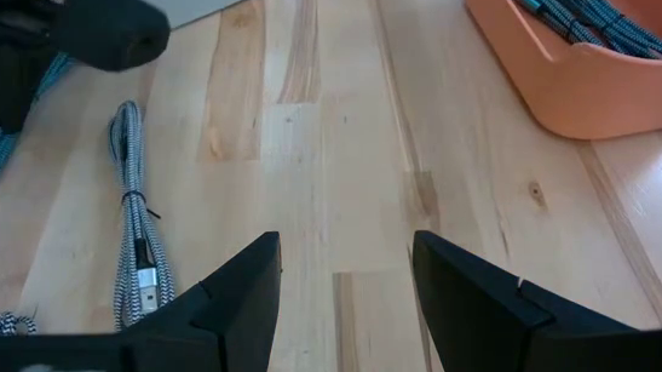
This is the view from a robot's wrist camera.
**Is the orange bin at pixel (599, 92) to your left, gripper-wise?**
No

**How much more must the gripper move forward for its fingers to be level with the orange bin, in centimetres? Just the number.**
12.0

**How far vertically does the orange bin sit from the gripper's forward line, in the gripper's own frame, in centimetres? Just the number. Use signs: + is down.**
-2.8

